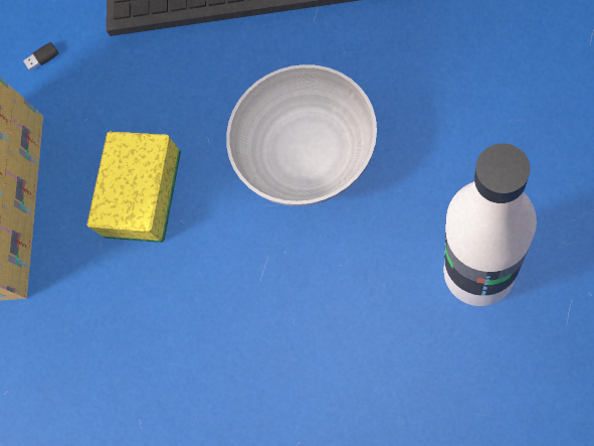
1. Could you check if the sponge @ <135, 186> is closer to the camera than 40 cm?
Nope.
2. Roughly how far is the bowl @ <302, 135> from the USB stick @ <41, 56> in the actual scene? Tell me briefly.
Roughly 27.7 cm.
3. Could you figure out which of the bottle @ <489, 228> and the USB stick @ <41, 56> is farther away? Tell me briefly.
The farther one is the USB stick.
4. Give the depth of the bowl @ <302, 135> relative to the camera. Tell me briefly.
The depth is 69.7 cm.
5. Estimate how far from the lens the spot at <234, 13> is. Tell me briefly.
I'd say 74.4 cm.
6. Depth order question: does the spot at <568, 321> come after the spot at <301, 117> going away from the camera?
Nope.
